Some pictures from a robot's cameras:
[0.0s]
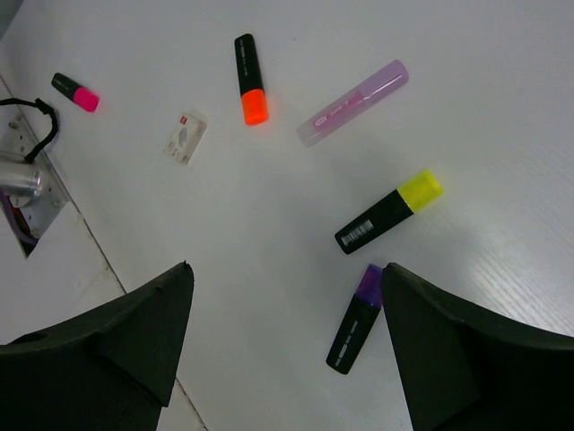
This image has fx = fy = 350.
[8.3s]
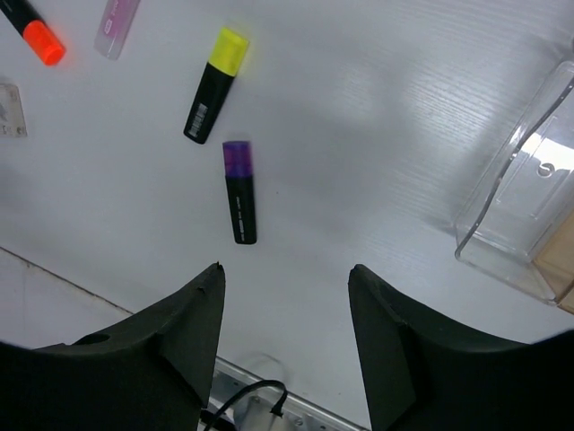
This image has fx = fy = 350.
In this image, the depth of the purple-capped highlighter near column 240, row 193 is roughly thirty-four centimetres.
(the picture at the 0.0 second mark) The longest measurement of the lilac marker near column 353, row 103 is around twelve centimetres.
